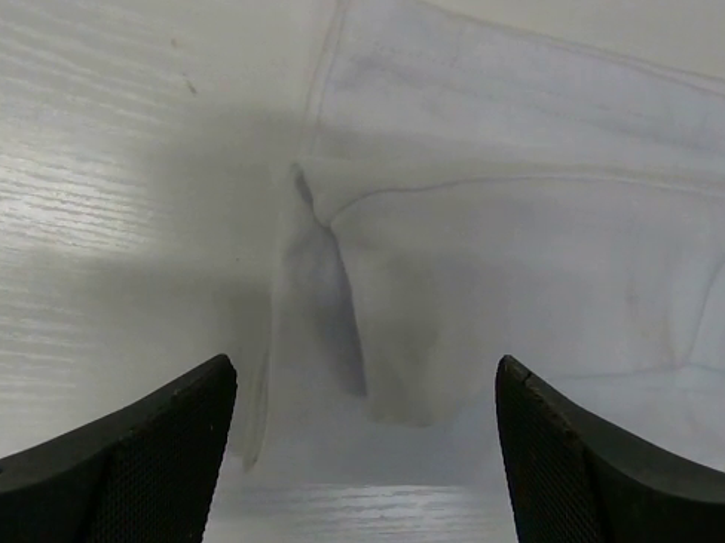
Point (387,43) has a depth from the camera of 0.19 metres.
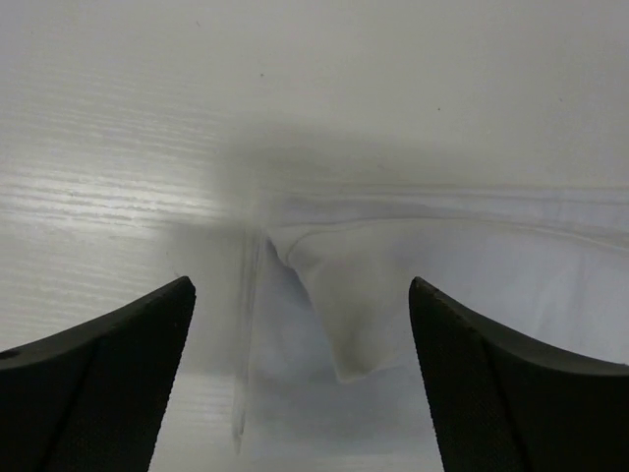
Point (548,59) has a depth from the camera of 0.22 metres.
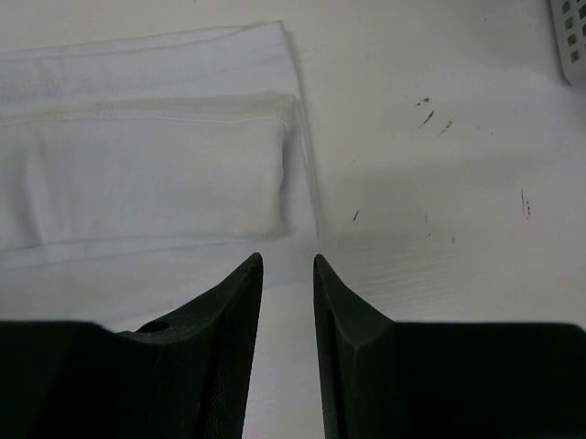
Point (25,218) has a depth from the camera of 0.20 metres.
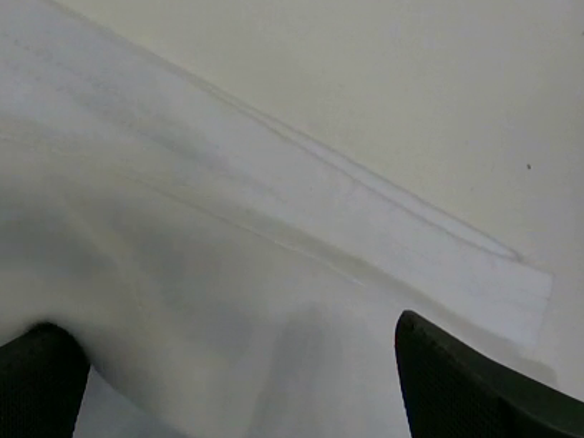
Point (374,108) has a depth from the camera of 0.24 metres.
